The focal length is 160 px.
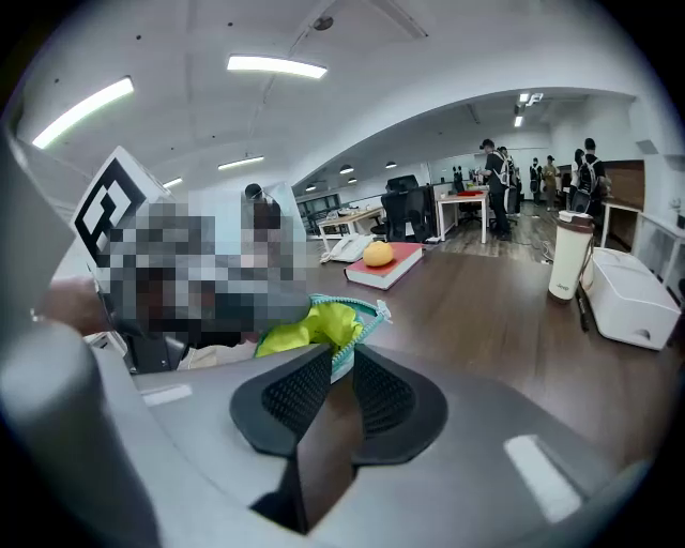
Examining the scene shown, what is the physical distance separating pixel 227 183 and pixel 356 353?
17.155ft

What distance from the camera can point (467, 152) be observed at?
3.64 meters

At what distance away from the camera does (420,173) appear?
4.82 meters

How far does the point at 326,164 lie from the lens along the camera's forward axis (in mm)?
3678

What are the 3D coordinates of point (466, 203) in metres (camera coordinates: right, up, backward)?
(2.634, 1.357, -2.808)

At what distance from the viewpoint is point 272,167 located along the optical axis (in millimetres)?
4138

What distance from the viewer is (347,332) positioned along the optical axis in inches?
5.96

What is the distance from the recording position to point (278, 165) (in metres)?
4.22

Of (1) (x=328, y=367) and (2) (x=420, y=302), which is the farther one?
(2) (x=420, y=302)

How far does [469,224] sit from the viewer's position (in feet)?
9.83

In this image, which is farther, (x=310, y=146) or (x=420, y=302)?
(x=310, y=146)

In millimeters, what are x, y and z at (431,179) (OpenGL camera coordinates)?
(3190, 3158, -4907)

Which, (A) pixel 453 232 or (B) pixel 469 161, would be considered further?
(B) pixel 469 161

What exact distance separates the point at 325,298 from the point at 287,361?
0.07m

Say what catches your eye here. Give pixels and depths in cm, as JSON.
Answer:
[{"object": "pouch", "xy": [316, 325], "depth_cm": 15.3}]

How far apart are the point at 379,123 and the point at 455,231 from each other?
2.49 metres

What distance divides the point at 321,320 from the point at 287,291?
55 mm

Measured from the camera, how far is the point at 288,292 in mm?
118
